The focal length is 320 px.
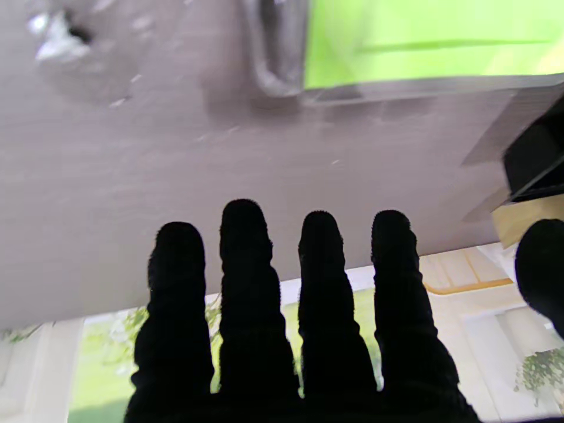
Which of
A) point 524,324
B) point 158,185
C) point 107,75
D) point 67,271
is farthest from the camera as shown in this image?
point 524,324

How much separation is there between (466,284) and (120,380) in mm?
546

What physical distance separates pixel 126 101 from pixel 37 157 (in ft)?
0.199

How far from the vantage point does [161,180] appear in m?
0.200

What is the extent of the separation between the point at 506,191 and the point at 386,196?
15.4cm

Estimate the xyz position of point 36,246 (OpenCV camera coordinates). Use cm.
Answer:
(-18.1, 2.6, 25.5)

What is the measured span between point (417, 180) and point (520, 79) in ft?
0.357

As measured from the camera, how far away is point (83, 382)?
48.6cm

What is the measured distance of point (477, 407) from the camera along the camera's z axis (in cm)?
41.6

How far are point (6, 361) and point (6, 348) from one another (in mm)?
19

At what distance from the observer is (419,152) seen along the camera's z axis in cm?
22.1

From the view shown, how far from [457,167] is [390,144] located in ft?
0.287

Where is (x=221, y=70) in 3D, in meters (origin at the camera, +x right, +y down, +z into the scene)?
(-0.024, -0.058, 0.134)

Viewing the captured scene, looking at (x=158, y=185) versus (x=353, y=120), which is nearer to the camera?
(x=353, y=120)

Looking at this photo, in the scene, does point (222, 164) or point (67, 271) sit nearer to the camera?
point (222, 164)

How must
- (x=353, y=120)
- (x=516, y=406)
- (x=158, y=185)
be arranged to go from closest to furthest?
(x=353, y=120) < (x=158, y=185) < (x=516, y=406)

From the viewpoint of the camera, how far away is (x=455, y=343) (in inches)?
17.99

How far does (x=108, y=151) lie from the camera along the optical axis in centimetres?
16.9

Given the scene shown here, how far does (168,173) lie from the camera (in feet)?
0.640

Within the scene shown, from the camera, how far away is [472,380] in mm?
431

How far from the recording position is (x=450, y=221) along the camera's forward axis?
1.249 feet

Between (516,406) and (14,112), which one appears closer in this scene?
(14,112)

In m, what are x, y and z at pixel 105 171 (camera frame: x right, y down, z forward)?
(-0.095, -0.022, 0.184)
